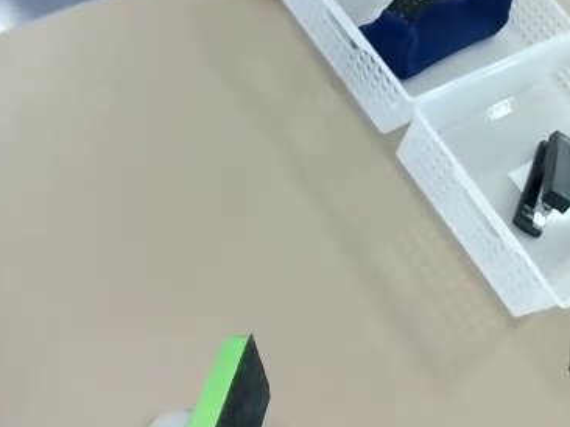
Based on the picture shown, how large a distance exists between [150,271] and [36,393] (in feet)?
0.42

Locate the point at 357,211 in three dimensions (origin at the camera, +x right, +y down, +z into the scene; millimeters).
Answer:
(63, -2, 494)

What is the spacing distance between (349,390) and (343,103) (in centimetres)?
27.0

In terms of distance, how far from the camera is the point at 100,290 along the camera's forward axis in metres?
0.42

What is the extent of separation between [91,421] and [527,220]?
426 mm

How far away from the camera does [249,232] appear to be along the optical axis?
0.46 m

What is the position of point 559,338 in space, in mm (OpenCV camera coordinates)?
(256, 123, 483)

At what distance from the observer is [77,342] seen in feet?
1.30

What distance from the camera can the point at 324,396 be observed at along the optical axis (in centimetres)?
42.0

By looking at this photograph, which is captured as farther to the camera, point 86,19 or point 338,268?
point 86,19

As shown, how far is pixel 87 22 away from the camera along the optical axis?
1.684ft

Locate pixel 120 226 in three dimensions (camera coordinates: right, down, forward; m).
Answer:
(-0.132, 0.012, 0.441)

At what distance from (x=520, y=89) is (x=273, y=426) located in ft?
1.50

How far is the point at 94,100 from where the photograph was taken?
1.580ft

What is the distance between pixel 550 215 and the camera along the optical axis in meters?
0.54

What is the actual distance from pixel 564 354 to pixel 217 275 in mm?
327

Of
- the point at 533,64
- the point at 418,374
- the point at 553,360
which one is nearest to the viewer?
the point at 418,374

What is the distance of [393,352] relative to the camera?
0.45 meters

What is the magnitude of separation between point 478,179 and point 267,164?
21.2cm

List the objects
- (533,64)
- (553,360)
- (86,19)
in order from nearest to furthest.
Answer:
(553,360), (86,19), (533,64)

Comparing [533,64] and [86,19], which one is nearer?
[86,19]

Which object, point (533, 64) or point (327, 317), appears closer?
point (327, 317)

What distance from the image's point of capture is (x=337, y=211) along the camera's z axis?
19.31 inches
